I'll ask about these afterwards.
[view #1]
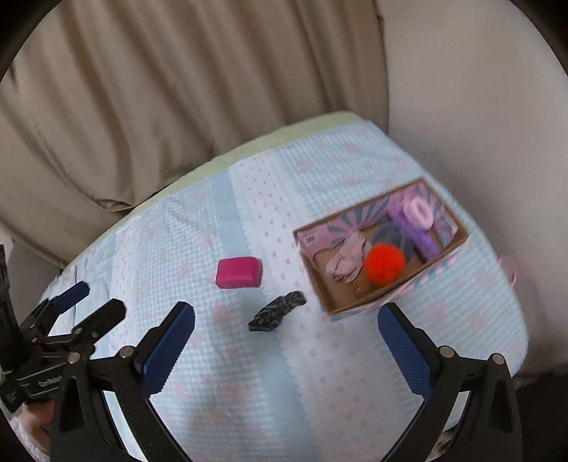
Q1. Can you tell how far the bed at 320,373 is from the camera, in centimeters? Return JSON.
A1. {"answer_cm": 33.9}

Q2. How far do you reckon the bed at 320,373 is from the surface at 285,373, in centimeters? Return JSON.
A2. {"answer_cm": 6.5}

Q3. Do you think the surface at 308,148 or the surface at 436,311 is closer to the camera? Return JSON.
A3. {"answer": "surface at 436,311"}

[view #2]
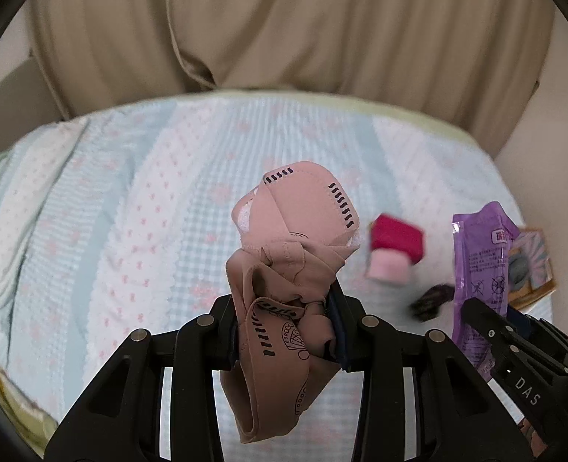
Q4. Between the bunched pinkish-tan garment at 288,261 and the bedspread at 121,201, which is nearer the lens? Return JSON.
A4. {"answer": "bunched pinkish-tan garment"}

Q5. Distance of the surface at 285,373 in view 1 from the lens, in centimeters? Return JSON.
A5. {"answer_cm": 35.3}

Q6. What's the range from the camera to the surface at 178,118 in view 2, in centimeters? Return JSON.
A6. {"answer_cm": 52.0}

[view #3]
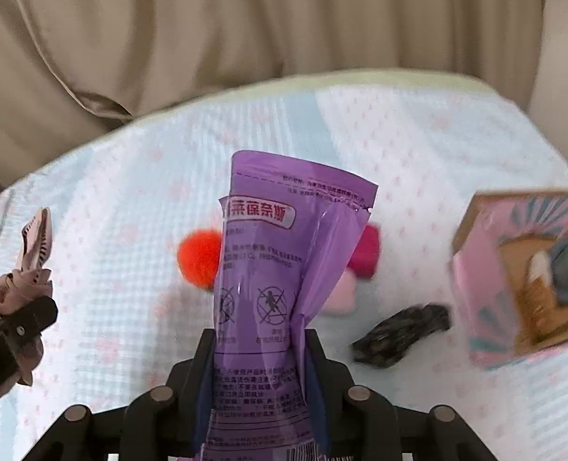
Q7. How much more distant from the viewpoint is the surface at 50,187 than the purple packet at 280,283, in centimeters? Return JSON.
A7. {"answer_cm": 46.5}

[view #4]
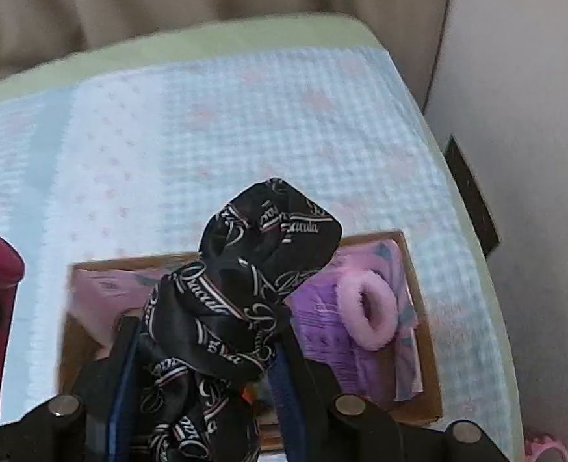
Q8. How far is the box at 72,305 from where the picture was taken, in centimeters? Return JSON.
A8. {"answer_cm": 32.0}

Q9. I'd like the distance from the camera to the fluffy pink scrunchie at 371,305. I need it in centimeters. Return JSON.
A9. {"answer_cm": 35.8}

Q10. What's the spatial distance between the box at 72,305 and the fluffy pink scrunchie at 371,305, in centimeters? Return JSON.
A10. {"answer_cm": 27.2}

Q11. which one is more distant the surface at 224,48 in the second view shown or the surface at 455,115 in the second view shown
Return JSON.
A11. {"answer": "surface at 455,115 in the second view shown"}

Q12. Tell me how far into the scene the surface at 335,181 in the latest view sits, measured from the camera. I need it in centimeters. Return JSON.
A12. {"answer_cm": 48.9}

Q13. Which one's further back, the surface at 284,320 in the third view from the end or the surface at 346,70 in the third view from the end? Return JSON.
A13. {"answer": "surface at 346,70 in the third view from the end"}

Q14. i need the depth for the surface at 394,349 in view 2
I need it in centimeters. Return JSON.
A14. {"answer_cm": 6.5}

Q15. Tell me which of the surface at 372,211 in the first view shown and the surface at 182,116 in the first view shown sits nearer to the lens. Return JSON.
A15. {"answer": "surface at 372,211 in the first view shown"}

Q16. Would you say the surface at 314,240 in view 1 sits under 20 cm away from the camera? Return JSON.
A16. {"answer": false}

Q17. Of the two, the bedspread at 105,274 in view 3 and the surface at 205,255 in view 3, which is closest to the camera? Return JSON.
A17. {"answer": "surface at 205,255 in view 3"}

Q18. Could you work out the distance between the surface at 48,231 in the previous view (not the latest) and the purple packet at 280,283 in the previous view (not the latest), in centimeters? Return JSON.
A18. {"answer_cm": 16.5}

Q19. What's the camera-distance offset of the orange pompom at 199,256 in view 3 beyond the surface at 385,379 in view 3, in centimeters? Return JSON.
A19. {"answer_cm": 6.0}

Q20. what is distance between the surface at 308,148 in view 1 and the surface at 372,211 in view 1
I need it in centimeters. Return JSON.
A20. {"answer_cm": 34.9}

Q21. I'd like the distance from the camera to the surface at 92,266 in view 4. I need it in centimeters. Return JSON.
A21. {"answer_cm": 33.8}

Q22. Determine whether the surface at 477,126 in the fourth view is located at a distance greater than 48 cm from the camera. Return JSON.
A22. {"answer": true}

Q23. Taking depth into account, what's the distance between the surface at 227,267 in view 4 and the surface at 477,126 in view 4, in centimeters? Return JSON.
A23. {"answer_cm": 70.6}

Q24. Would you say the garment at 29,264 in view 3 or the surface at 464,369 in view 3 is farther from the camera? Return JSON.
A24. {"answer": "surface at 464,369 in view 3"}

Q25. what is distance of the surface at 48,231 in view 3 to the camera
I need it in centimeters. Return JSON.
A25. {"answer_cm": 15.4}

